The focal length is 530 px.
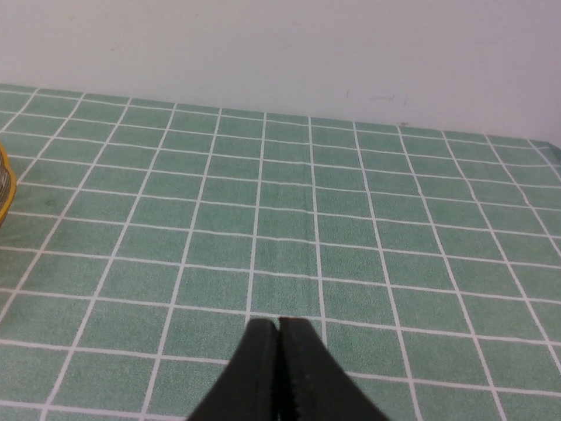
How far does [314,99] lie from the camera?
523mm

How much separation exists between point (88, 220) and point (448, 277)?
244 mm

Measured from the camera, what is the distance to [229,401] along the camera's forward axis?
80 millimetres

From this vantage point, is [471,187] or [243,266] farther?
[471,187]

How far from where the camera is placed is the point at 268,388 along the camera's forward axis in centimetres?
8.5

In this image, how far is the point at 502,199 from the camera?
17.27 inches

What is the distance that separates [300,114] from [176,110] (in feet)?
0.40

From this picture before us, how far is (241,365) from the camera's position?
0.09m

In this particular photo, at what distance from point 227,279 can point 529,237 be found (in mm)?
229

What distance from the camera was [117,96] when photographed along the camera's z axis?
526 millimetres

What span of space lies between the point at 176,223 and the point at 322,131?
0.20m

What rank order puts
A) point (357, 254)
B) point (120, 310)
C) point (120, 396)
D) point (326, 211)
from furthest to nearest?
point (326, 211) > point (357, 254) > point (120, 310) > point (120, 396)

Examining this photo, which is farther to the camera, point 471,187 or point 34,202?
point 471,187

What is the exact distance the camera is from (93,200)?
37.9 cm

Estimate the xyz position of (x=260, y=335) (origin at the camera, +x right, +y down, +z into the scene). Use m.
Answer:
(-0.004, 0.025, 0.104)

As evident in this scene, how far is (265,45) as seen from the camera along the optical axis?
1.619 ft

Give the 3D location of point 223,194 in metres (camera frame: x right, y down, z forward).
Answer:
(-0.044, -0.012, 0.403)

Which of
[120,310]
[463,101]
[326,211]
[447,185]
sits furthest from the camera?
[463,101]

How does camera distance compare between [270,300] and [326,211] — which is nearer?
[270,300]

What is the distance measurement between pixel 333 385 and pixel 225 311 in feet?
0.74

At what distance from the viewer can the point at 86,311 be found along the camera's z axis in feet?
0.96

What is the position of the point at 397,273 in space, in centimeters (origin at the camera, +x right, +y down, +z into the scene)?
(7.6, 4.1, 34.9)

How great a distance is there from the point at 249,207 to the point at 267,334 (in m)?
0.29
